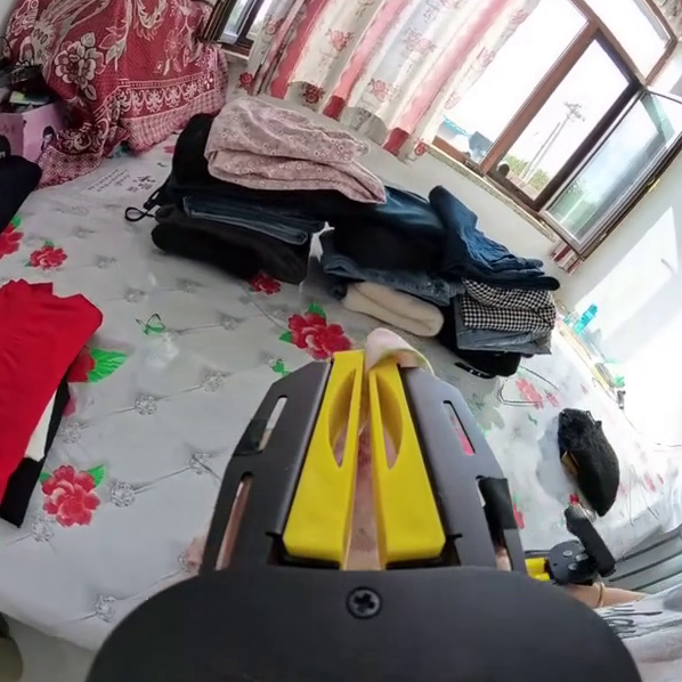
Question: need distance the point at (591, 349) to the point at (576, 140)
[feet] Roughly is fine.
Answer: 5 feet

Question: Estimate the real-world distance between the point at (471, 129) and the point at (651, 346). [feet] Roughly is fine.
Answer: 6 feet

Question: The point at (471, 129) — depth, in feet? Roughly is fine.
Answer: 6 feet

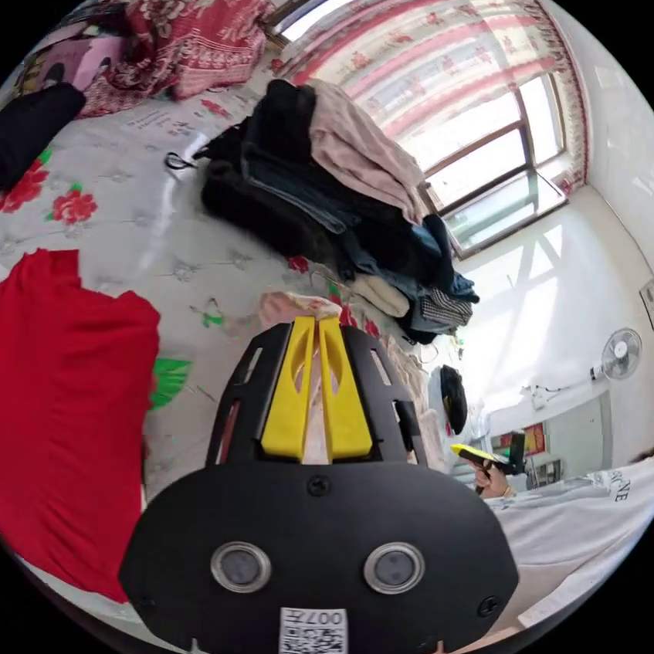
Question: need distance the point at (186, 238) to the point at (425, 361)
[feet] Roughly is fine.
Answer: 3 feet

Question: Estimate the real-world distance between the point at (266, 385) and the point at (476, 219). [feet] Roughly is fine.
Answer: 9 feet

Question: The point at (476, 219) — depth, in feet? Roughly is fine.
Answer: 6 feet

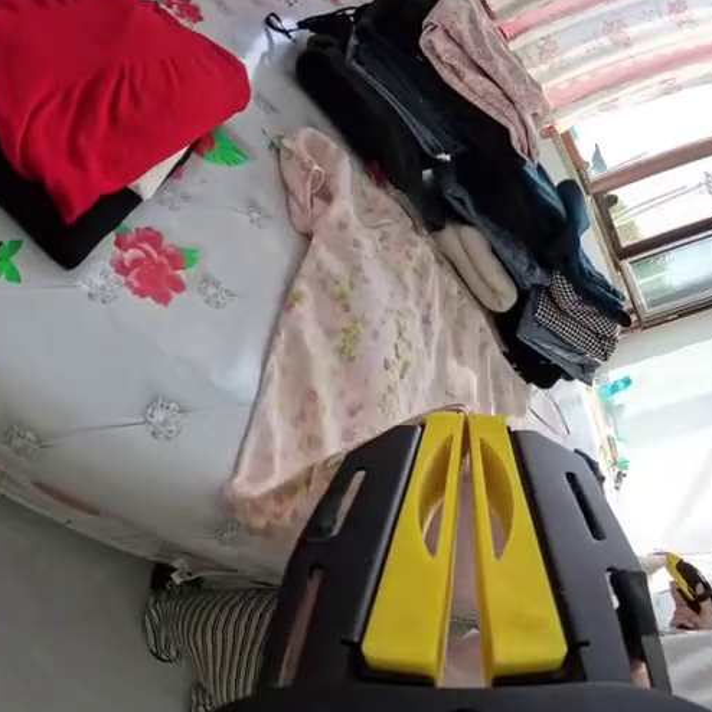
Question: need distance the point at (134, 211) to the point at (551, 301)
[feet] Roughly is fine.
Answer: 3 feet

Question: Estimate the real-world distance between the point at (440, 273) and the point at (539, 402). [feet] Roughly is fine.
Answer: 2 feet

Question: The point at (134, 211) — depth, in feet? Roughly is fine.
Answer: 1 foot

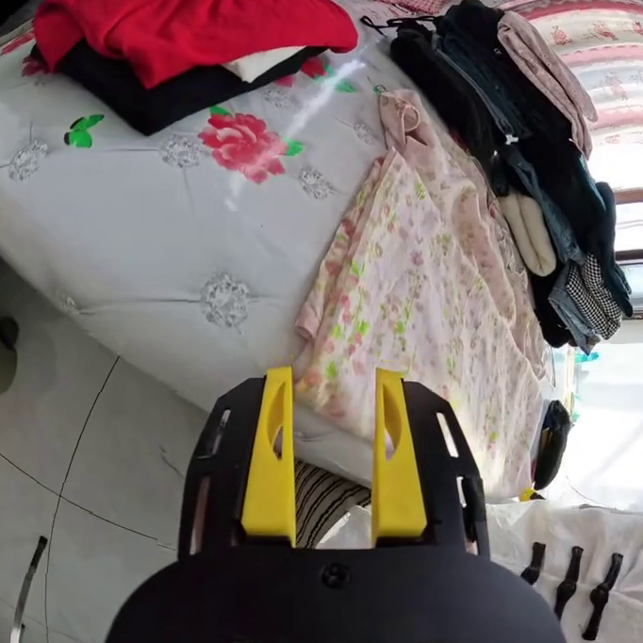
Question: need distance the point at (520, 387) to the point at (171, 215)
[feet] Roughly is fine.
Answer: 2 feet

